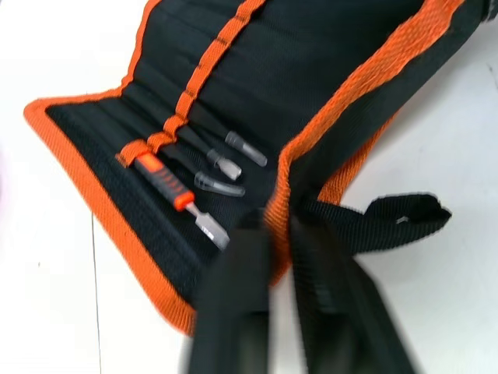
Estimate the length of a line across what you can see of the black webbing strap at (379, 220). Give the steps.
True size ≈ 1.7 cm
Endpoints: (378, 198), (382, 249)
Apparent size = √((382 - 378)² + (249 - 198)²) = 51 px
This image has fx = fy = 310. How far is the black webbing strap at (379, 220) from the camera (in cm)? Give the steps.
Distance = focal length · true size / apparent size = 310 · 1.7 / 51 = 10.3 cm
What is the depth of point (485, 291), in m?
0.09
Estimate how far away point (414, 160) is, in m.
0.11
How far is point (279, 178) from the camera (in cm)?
9.1
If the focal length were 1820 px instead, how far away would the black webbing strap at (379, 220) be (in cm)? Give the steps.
Distance = focal length · true size / apparent size = 1820 · 1.7 / 51 = 60.7 cm
